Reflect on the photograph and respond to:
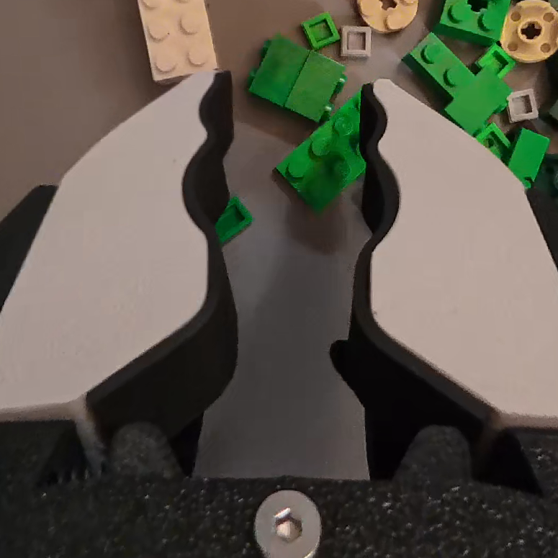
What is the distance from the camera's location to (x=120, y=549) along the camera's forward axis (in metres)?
0.056

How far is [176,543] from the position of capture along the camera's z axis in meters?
0.056

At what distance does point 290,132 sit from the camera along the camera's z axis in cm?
14.7

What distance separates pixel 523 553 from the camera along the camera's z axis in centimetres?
5.5

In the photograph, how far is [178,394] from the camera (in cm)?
7.6

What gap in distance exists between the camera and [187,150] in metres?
0.099

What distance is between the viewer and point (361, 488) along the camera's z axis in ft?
0.194

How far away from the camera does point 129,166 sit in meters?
0.096
